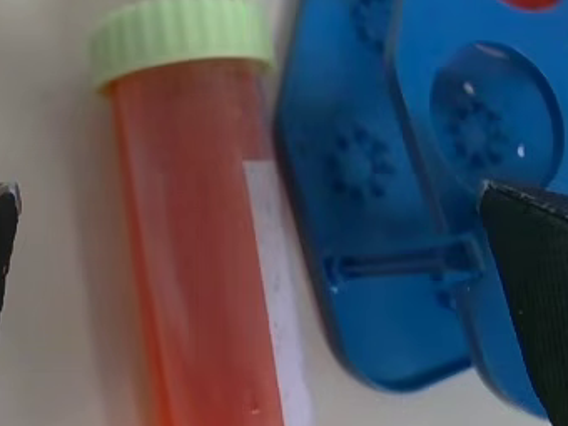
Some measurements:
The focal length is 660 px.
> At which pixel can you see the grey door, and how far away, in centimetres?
Not in this picture
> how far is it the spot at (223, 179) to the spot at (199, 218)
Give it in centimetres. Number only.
0.8
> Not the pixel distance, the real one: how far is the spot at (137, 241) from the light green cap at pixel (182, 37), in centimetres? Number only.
3.9
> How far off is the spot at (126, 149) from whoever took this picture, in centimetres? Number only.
12.2
